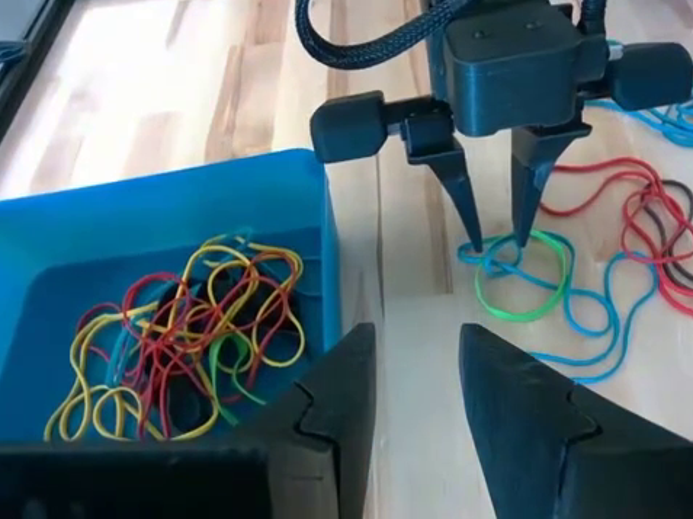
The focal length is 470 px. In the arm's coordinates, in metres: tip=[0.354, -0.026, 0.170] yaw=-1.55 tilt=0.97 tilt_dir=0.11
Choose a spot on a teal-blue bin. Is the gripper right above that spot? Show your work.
Teal-blue bin: pixel (31, 258)
Where the gripper would land: (439, 480)
Error right in the picture ~ -0.282 m
Error up in the picture ~ 0.152 m
Picture right, in the arm's axes = (cos(yaw), sin(yaw)) = (cos(-1.55), sin(-1.55)) = (0.021, -1.000)
Picture up, in the arm's axes = (-sin(yaw), cos(yaw)) = (1.000, 0.021)
Move = error right * picture right + error up * picture up = -0.282 * (0.021, -1.000) + 0.152 * (1.000, 0.021) = (0.146, 0.285) m
Target = tip + move = (0.354, -0.026) + (0.146, 0.285) = (0.500, 0.259) m
Distance to move = sqrt(0.146**2 + 0.285**2) = 0.320 m
Lined up (within 0.02 m)? 0.320 >= 0.02, so no
